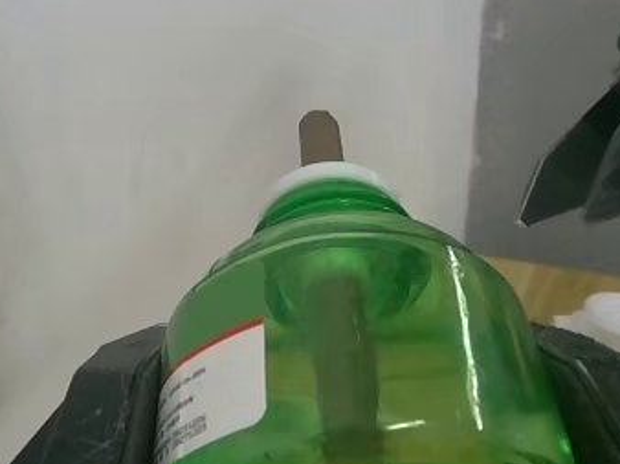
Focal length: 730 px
> Distance from camera: which is greater, the green bottle at pixel (362, 397) or point (584, 314)?
Point (584, 314)
> For this image, is point (237, 408) less than 0.03 meters away from the camera? Answer yes or no.
No
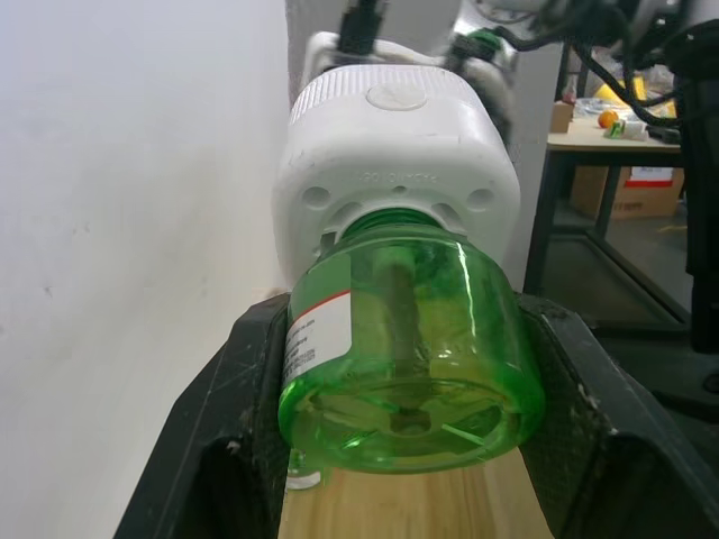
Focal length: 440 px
> Distance from camera: which is greater, the bottle at pixel (410, 348) or the heater at pixel (393, 146)?
The heater
> For this image, is point (426, 173) less than 0.19 meters away from the camera? Answer yes or no.
Yes
